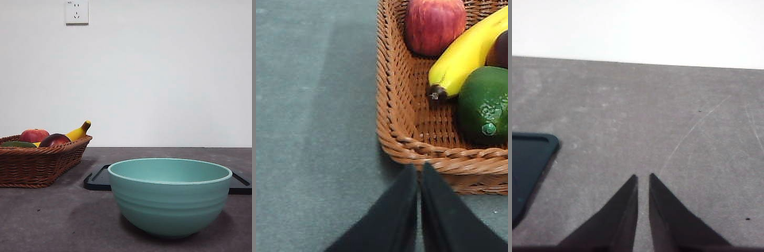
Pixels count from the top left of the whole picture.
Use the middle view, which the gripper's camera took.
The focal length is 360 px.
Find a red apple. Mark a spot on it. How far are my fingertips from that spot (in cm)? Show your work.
Where the fingertips would meet: pixel (422, 173), depth ≈ 12.3 cm
Red apple: pixel (434, 21), depth ≈ 37.4 cm
Forward = object depth - fingertip depth = 37.4 - 12.3 = 25.1 cm
Right of the fingertips ≈ 1.5 cm
Down from the fingertips ≈ -9.7 cm
Total distance = √(forward² + right² + down²) = √(25.1² + 1.5² + (-9.7)²) = 27.0 cm
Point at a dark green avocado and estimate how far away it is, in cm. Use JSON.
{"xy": [493, 105], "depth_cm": 26.8}
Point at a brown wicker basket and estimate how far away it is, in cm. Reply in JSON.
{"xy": [397, 133], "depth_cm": 21.7}
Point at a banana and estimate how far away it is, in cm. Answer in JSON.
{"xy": [493, 36], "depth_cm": 37.2}
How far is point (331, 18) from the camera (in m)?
0.50
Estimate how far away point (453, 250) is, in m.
0.07
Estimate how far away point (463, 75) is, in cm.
33.0
